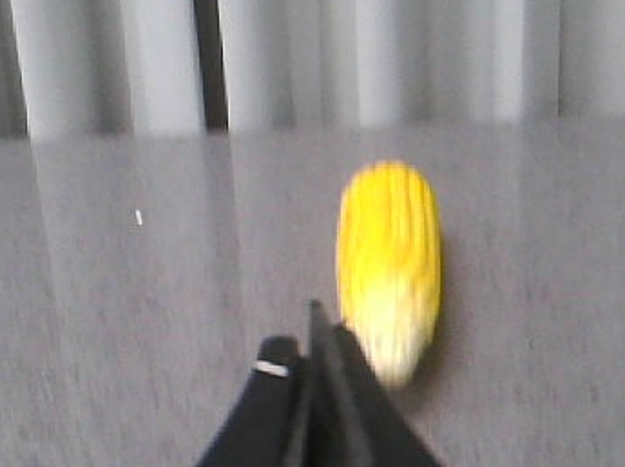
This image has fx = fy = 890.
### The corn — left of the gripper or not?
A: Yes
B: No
B: No

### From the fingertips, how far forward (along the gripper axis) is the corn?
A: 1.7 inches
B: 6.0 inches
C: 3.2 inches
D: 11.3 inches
D: 11.3 inches

